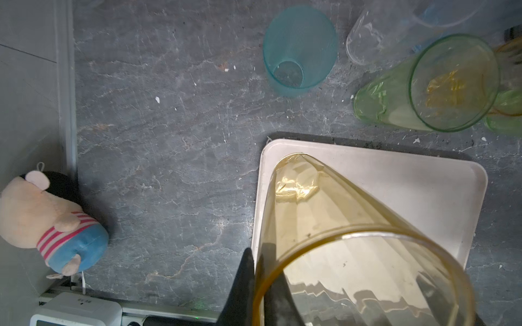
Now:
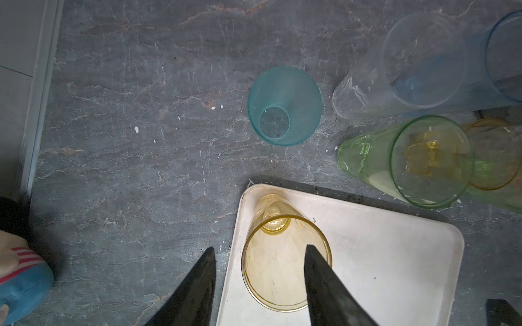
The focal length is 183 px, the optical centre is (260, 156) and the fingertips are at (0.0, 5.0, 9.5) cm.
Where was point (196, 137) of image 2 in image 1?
[213, 100]
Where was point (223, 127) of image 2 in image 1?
[238, 88]
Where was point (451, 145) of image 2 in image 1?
[475, 68]
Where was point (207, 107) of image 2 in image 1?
[221, 70]
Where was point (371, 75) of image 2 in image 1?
[389, 3]
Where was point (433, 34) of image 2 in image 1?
out of view
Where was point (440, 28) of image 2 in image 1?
out of view
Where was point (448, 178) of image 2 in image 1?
[472, 103]
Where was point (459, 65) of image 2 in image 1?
out of view
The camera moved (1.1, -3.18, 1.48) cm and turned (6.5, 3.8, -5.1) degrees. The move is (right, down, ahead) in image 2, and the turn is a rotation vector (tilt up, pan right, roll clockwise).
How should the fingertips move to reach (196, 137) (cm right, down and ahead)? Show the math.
Match in image 1: (213, 100)
Lens distortion: small, but non-square pixels can throw off triangulation
Depth by eye ≈ 30.3 cm
Right of the camera = (x - centre x) * depth / focal length = (196 - 260) * 30.3 / 183 = -10.6 cm
Down from the camera = (y - centre y) * depth / focal length = (137 - 156) * 30.3 / 183 = -3.1 cm
Offset = (right, down, depth) - fingertips = (-10.6, -3.1, 30.3) - (0.0, 5.0, 9.5) = (-10.6, -8.1, 20.8) cm
Would closing now pinch that exact spot? no
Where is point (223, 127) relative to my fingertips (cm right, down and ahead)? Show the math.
Match in image 1: (238, 88)
Lens distortion: small, but non-square pixels can throw off triangulation
Depth by eye ≈ 30.4 cm
Right of the camera ≈ -6.2 cm
Down from the camera ≈ -4.4 cm
Offset = (right, down, depth) - fingertips = (-6.2, -4.4, 30.4) - (0.0, 5.0, 9.5) = (-6.2, -9.4, 20.9) cm
Would closing now pinch that exact spot? no
